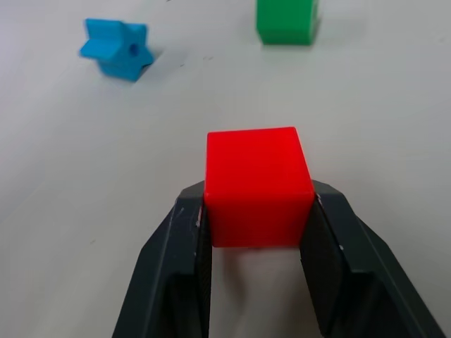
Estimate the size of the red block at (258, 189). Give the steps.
True size ≈ 3.8 cm
Edge pixels: (257, 130), (260, 246)
Size in the image = sqrt((260 - 257)^2 + (246 - 130)^2) = 116 px
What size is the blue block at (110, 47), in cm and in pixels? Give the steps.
True size ≈ 3.9 cm
Edge pixels: (84, 44), (151, 54)
Size in the image = sqrt((151 - 84)^2 + (54 - 44)^2) = 68 px
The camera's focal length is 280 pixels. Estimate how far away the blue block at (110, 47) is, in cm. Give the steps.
Depth = focal length * true size / size in the image = 280 * 3.9 / 68 = 16.1 cm
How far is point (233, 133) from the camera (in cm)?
9.1
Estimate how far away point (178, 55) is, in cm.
18.7
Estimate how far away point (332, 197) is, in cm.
7.2
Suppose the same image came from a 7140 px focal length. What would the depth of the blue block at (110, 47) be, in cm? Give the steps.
Depth = focal length * true size / size in the image = 7140 * 3.9 / 68 = 409.5 cm
